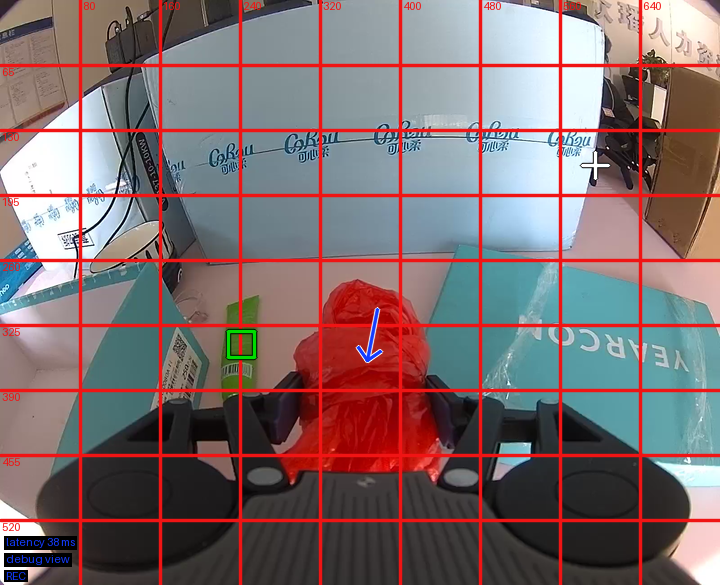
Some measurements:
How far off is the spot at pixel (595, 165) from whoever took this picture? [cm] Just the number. 59.1
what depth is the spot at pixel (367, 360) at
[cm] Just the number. 11.9
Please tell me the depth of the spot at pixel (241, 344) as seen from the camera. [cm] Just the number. 28.4
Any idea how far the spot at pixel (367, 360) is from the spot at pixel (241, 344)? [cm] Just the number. 19.9
